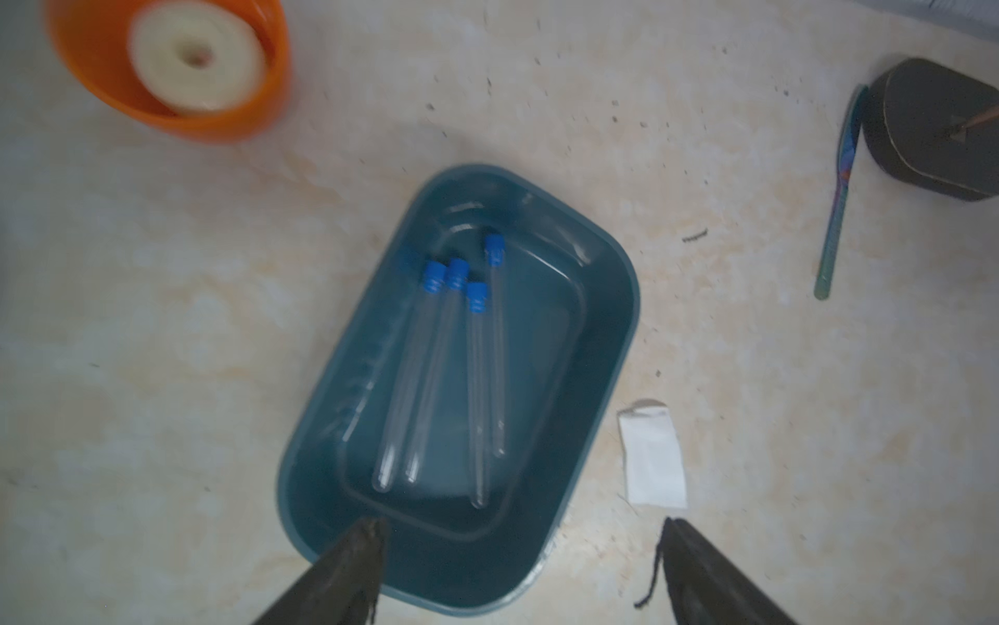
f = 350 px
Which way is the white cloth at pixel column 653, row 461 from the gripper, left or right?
right
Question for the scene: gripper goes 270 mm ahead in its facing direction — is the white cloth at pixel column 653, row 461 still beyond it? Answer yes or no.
No.
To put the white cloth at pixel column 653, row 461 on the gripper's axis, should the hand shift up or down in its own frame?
Down.
